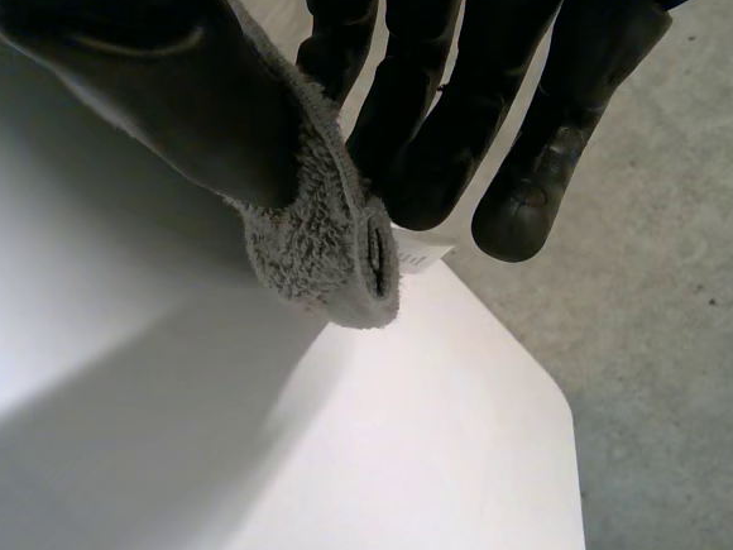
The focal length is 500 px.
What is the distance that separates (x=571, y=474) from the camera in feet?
1.744

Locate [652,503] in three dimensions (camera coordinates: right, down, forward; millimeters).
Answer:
(394, 315, 696)

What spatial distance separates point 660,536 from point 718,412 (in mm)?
212

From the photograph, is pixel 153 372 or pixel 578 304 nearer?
pixel 153 372

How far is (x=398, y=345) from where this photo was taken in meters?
0.439

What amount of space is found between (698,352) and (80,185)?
2.222 ft

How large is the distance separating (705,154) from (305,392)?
0.513m

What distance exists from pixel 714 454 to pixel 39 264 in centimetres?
76.7

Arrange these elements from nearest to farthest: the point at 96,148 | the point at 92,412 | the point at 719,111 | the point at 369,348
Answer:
the point at 92,412 → the point at 96,148 → the point at 369,348 → the point at 719,111

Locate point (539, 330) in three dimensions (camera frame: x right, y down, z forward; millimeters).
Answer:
(230, 74, 671)

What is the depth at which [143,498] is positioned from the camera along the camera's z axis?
21.0 cm

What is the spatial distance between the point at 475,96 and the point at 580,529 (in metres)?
0.482

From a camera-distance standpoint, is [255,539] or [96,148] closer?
[255,539]

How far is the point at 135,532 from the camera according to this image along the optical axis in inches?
7.87

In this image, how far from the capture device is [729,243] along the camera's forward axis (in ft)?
1.857

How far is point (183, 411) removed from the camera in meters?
0.249

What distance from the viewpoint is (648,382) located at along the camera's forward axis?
2.119 feet

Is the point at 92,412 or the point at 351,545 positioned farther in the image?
the point at 351,545

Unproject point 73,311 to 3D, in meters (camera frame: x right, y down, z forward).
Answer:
(-0.144, 0.018, 0.240)

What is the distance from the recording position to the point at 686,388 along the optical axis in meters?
0.632

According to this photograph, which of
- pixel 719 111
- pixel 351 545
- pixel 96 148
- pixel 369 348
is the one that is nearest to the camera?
pixel 351 545

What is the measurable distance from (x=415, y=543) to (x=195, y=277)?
8.33 inches

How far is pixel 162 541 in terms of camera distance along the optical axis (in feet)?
0.673
